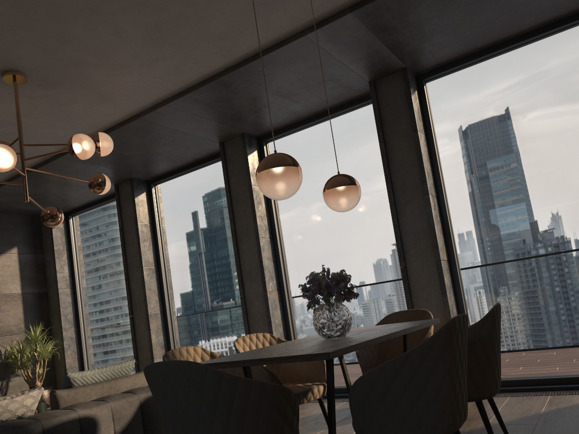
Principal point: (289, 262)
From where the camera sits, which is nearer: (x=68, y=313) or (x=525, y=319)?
(x=525, y=319)

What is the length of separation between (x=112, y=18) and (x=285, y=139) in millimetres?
2593

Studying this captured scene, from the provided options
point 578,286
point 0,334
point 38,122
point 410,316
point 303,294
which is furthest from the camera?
point 0,334

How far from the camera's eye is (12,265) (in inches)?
289

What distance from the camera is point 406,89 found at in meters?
4.58

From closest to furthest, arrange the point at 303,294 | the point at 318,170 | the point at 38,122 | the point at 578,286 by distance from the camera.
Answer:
1. the point at 303,294
2. the point at 578,286
3. the point at 38,122
4. the point at 318,170

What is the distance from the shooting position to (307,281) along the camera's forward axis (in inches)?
110

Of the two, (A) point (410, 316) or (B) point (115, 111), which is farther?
(B) point (115, 111)

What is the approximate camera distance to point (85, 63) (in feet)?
12.6

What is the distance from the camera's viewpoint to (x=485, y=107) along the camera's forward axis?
4.48 metres

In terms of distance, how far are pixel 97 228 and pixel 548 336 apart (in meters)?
6.15

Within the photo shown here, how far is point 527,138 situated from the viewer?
4297 millimetres

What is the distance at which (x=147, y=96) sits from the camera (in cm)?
452

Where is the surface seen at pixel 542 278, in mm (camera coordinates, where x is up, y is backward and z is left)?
(-132, -4228, -2143)

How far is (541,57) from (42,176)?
5.50 meters

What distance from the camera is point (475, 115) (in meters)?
4.53

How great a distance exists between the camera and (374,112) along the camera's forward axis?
4.75 metres

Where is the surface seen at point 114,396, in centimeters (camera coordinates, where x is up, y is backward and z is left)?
(-82, -306, 107)

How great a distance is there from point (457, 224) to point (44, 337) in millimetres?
6216

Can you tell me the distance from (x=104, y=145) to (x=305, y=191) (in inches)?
89.5

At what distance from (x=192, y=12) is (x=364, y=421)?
2897mm

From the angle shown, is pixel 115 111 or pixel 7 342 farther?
pixel 7 342

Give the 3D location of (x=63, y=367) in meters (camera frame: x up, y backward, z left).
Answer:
(-1.57, -7.50, 3.39)
